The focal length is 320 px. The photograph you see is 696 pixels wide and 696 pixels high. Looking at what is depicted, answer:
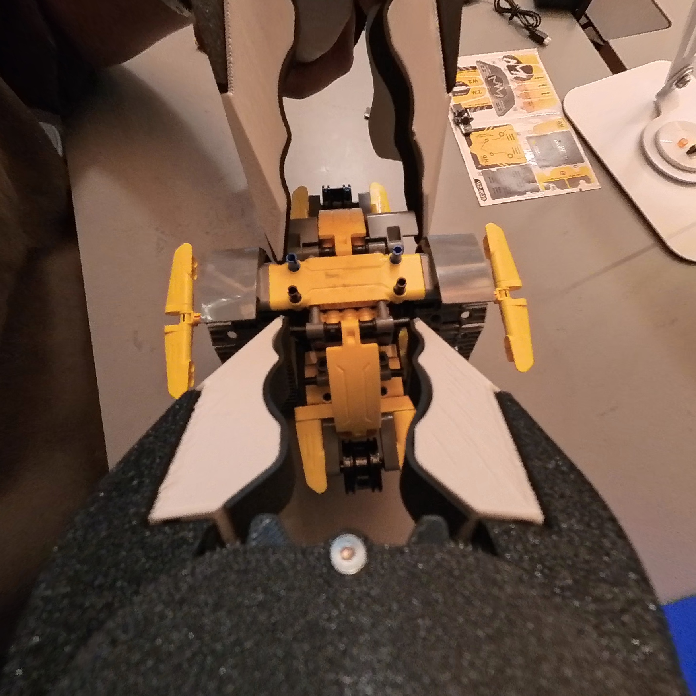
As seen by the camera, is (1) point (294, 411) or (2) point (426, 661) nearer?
(2) point (426, 661)

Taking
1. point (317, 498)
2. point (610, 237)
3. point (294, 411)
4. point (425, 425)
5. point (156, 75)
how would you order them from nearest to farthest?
1. point (425, 425)
2. point (294, 411)
3. point (317, 498)
4. point (610, 237)
5. point (156, 75)

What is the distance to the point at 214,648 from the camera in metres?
0.042

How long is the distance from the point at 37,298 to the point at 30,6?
0.223m

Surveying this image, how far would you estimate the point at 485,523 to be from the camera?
6.1 centimetres

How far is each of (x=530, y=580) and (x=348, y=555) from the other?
2.9cm

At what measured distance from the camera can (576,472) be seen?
6.8 centimetres

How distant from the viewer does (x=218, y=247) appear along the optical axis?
28.9 cm

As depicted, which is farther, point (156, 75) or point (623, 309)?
point (156, 75)

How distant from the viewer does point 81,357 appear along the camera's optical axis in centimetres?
25.6

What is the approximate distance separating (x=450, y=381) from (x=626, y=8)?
1.982 feet

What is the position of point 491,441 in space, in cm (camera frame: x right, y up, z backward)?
(3.4, -2.2, -7.5)

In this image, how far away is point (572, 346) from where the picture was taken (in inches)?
10.69

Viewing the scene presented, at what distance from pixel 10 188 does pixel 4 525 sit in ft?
0.779

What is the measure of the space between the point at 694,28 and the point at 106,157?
0.541 metres

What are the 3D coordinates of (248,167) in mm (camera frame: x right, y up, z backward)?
(-41, 75, -135)

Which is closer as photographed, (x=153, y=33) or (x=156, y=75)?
(x=153, y=33)

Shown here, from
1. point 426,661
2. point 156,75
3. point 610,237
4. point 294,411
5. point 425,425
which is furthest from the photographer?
point 156,75

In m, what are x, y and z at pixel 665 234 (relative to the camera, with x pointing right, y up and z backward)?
(0.304, 0.109, -0.299)

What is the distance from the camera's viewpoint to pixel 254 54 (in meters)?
0.120

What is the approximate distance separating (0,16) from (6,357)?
0.850 feet

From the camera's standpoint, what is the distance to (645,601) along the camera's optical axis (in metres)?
0.049

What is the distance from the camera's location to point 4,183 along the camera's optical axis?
24.3 cm
